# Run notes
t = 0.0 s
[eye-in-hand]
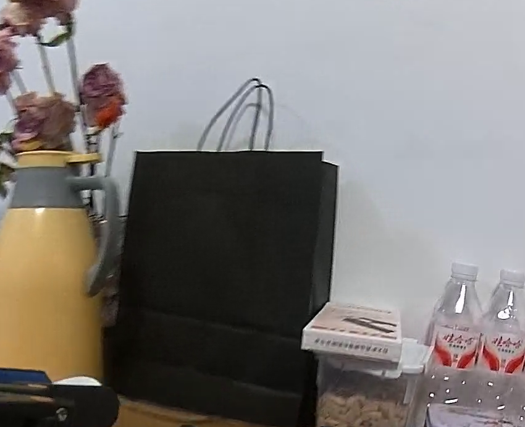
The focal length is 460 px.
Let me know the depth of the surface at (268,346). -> 493 mm
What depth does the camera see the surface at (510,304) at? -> 496 mm
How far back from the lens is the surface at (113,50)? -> 720 mm
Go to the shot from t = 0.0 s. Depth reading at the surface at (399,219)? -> 571 mm
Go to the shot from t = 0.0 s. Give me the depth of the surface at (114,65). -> 716 mm
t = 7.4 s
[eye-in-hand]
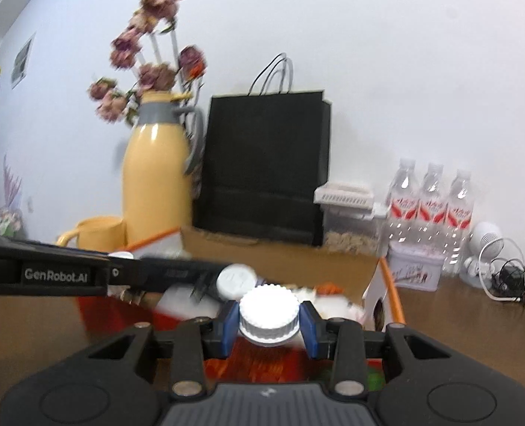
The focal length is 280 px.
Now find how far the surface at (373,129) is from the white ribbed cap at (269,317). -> 536 mm
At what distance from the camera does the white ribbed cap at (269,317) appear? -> 120 mm
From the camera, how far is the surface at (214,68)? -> 653 mm
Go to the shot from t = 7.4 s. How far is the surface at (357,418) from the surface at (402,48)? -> 676 mm
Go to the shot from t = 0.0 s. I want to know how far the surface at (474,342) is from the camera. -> 485 mm
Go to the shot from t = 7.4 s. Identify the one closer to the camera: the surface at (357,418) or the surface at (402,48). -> the surface at (357,418)
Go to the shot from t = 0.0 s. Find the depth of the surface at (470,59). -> 552 mm
